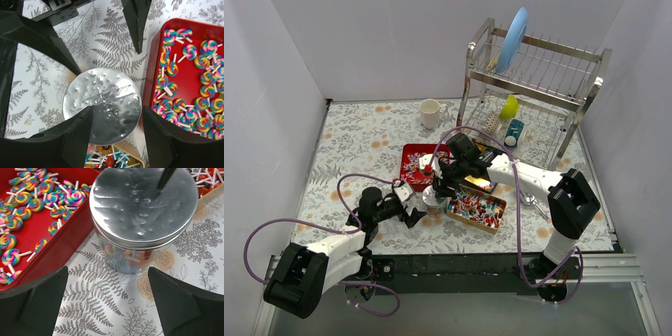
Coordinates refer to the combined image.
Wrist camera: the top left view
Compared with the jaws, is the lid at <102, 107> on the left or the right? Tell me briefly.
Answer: Going by the photo, left.
